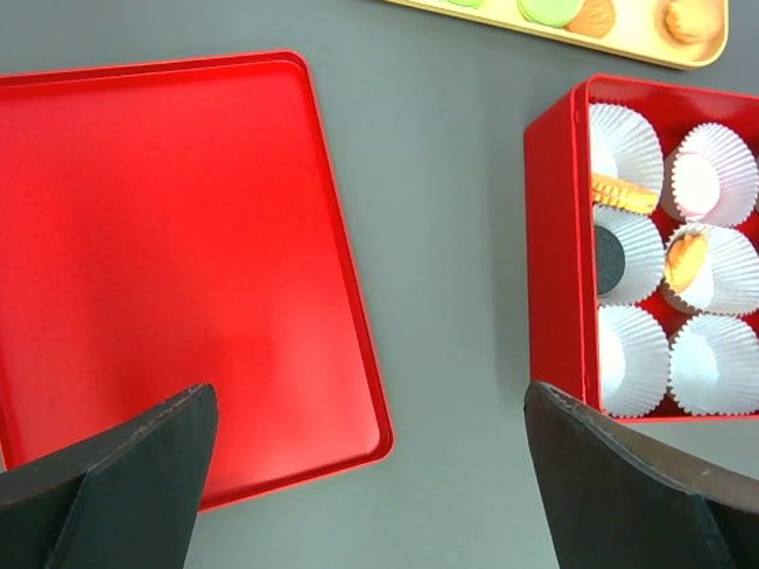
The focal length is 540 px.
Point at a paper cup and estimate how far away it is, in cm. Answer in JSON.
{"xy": [718, 358], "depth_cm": 35.7}
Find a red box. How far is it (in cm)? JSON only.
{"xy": [560, 239], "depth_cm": 31.6}
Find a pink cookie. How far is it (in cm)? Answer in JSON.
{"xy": [694, 178], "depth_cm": 37.1}
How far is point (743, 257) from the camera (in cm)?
35.8
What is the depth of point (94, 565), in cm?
8.5
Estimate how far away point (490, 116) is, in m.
0.353
